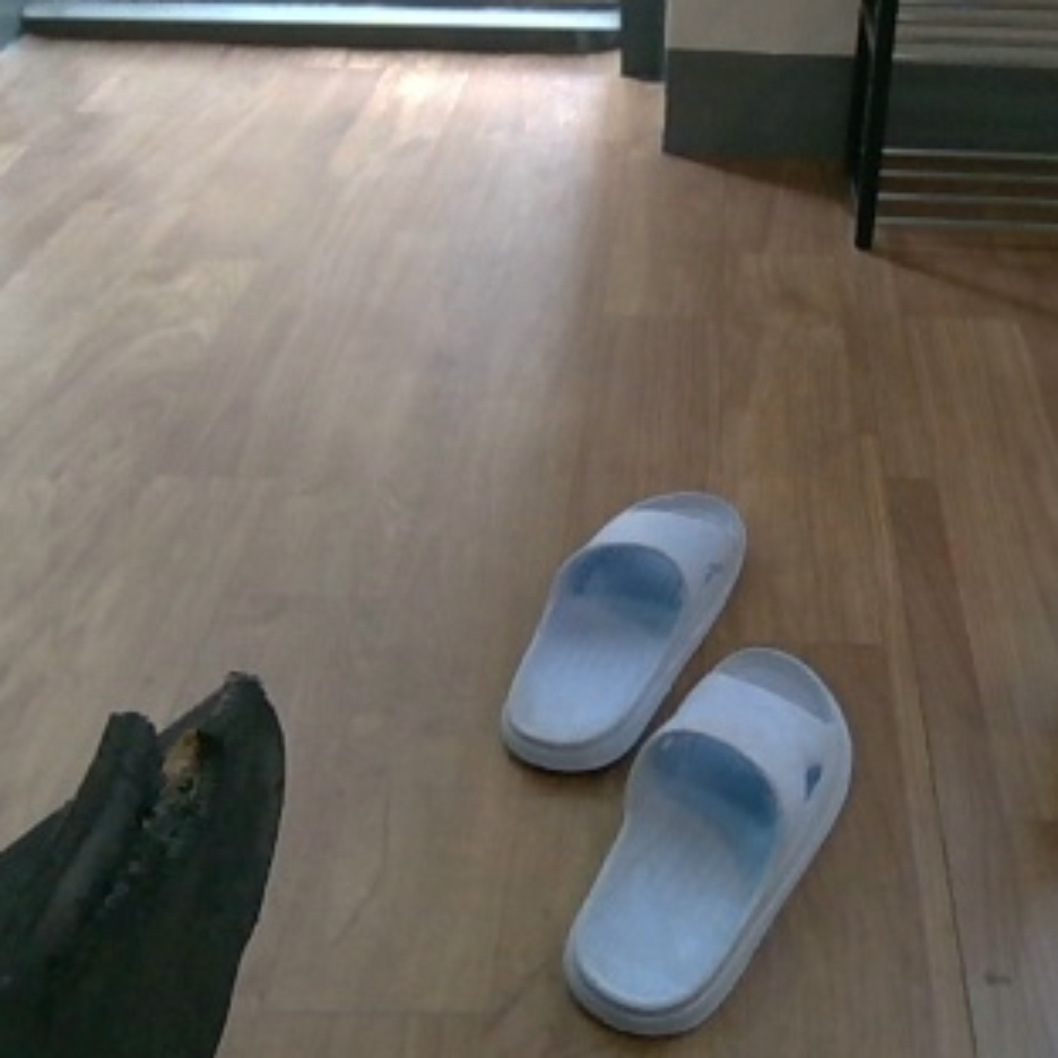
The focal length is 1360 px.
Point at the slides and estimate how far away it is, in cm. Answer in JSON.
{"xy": [713, 829], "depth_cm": 67.3}
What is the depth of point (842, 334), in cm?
116.5
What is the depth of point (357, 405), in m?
1.061
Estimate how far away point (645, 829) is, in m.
0.675
